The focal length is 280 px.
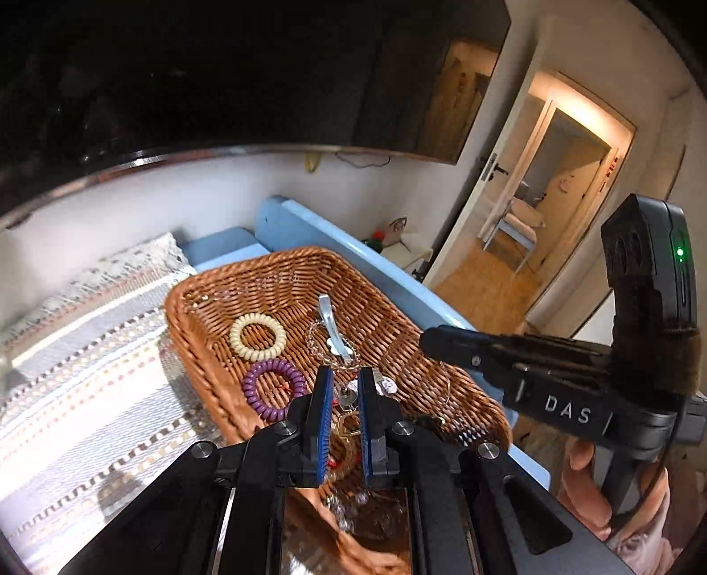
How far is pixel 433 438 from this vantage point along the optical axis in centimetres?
7.3

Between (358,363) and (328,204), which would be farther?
(328,204)

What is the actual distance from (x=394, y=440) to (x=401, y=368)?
0.191 meters

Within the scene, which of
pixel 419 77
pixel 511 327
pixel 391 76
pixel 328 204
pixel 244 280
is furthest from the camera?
pixel 511 327

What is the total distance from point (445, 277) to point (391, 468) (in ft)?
6.659

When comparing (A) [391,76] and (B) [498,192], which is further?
(B) [498,192]

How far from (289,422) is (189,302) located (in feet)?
0.555

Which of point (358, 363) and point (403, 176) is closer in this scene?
point (358, 363)

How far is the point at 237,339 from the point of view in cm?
23.1

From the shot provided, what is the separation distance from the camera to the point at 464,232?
1.545m

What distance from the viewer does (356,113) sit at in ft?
0.986

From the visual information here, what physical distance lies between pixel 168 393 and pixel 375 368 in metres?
0.200

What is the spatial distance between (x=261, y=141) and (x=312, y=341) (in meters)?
0.204

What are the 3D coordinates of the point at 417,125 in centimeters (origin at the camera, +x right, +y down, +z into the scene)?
(11.8, -29.6, 43.1)

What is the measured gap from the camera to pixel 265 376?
0.219 m

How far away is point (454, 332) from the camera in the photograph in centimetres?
14.6

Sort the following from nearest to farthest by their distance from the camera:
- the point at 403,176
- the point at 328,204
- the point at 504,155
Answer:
the point at 328,204 < the point at 403,176 < the point at 504,155

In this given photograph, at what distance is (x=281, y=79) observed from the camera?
0.632ft

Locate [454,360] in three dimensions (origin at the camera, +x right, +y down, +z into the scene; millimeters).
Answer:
(55, 39, 139)

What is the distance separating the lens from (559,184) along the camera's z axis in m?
2.694

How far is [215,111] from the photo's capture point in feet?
0.553

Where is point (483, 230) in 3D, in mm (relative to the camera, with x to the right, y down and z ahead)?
(1402, -626, 2697)

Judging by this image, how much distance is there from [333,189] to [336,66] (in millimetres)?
322
